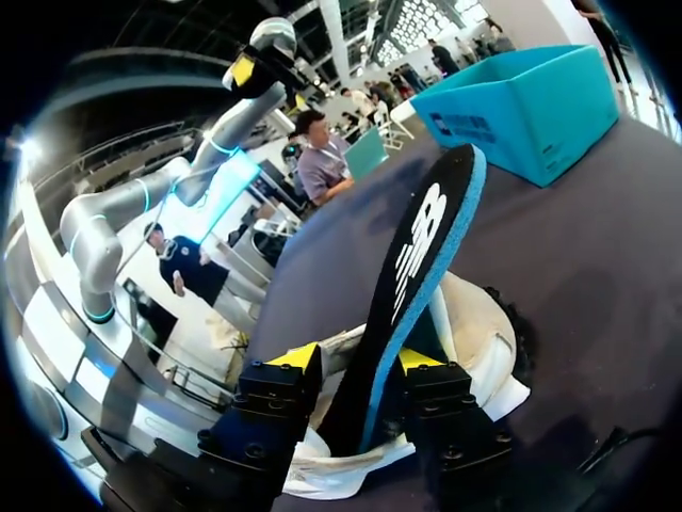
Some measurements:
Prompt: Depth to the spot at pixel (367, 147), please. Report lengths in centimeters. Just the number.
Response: 121.3

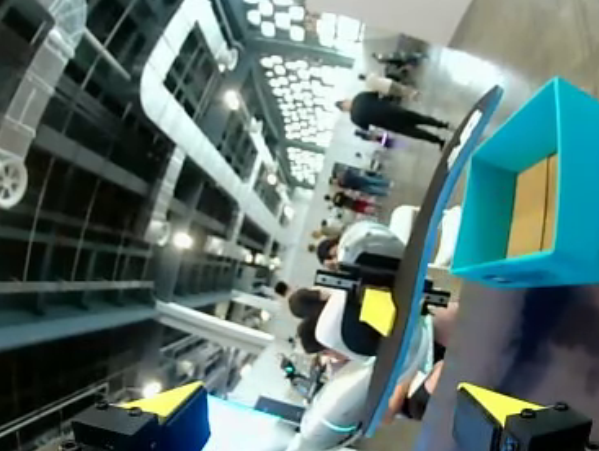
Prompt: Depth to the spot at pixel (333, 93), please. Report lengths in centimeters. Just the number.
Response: 770.9

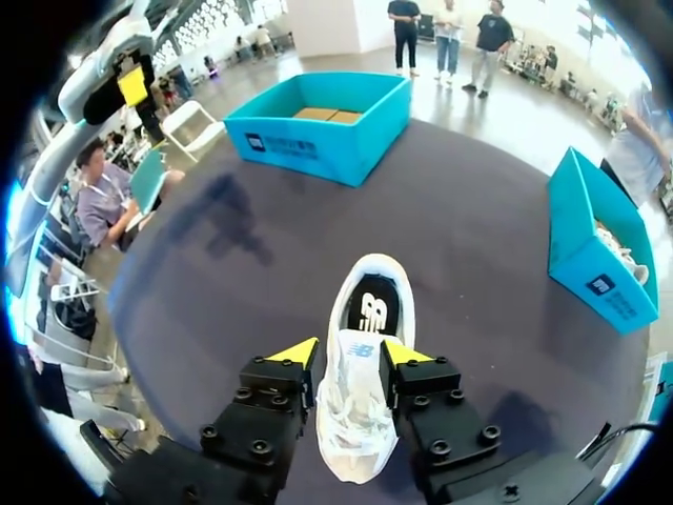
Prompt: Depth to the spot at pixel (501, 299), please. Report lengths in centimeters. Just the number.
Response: 28.9

